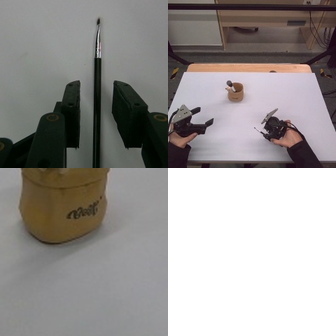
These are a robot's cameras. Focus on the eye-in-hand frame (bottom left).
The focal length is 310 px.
Q1. How far does the tan cup at <65, 194> lie from the point of view of this shot?
A1. 25.8 cm

Q2. How far does the spot at <167, 273> lie from the point of view of this shot?
A2. 27.0 cm

Q3. How far does the spot at <55, 285> lie from the point of view of this shot?
A3. 25.3 cm

Q4. How far does the spot at <0, 266> lie from the point of view of this shot?
A4. 26.9 cm

Q5. How far does the spot at <29, 170> lie from the point of view of this shot?
A5. 25.6 cm

Q6. How far does the spot at <12, 223> lie from the point of view of this shot?
A6. 31.5 cm

